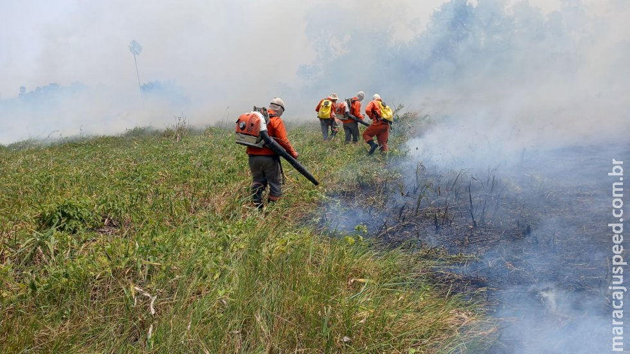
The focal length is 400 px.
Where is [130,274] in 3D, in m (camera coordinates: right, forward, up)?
(-1.49, 3.21, -0.79)

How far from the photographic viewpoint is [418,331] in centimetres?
293

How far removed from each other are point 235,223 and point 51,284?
192 cm

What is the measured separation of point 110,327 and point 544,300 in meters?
3.47

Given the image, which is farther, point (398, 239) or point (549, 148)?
point (549, 148)

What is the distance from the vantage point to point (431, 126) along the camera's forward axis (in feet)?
43.1

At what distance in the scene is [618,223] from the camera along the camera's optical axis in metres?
4.48

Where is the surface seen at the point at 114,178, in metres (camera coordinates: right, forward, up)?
(-3.46, 6.84, -0.02)

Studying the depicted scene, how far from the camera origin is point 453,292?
3713 mm

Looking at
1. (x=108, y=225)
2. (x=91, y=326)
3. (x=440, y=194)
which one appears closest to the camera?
(x=91, y=326)

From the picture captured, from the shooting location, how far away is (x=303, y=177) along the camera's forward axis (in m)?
7.46

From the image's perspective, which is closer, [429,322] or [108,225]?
[429,322]

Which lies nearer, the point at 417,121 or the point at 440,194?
the point at 440,194

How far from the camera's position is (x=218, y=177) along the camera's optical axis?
6836 millimetres

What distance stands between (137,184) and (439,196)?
474cm

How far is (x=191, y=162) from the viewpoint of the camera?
8188mm

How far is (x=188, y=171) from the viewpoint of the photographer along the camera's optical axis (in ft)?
23.8

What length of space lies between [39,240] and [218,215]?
190 cm

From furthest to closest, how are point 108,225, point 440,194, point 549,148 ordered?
point 549,148
point 440,194
point 108,225

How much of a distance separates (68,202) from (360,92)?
28.4 feet

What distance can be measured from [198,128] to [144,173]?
9.96 metres

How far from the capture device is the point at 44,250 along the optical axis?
3469mm

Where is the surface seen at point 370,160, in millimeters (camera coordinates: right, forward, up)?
(1291, 9227, 373)
